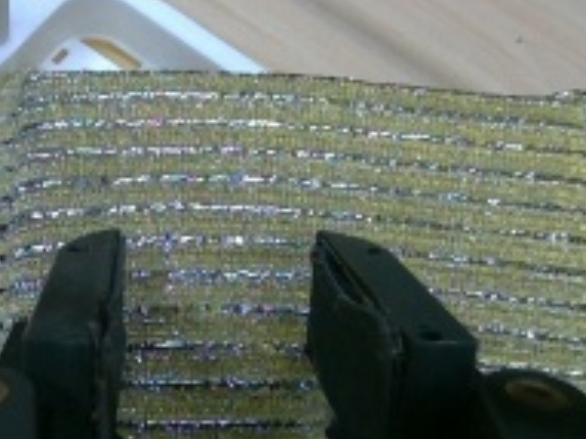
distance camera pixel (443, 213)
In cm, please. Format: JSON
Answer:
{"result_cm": 11.8}
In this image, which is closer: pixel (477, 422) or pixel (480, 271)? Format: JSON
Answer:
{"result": "pixel (477, 422)"}
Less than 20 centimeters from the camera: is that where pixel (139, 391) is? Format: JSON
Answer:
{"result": true}
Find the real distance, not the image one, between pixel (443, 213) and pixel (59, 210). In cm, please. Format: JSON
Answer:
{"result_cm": 6.3}
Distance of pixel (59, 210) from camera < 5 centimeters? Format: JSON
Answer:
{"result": false}
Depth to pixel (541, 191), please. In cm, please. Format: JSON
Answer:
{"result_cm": 13.2}
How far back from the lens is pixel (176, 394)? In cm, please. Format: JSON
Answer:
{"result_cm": 9.3}
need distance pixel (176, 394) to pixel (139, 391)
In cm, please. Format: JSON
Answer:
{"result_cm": 0.5}
